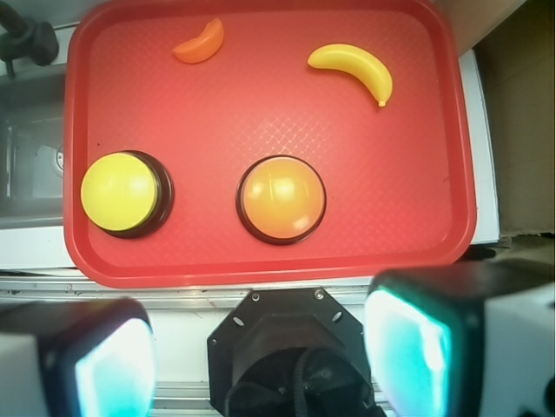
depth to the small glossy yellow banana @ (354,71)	31 cm
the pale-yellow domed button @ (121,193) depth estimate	27 cm
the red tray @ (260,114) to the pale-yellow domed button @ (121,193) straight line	17 cm
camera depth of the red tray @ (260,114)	32 cm
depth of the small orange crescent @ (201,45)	30 cm
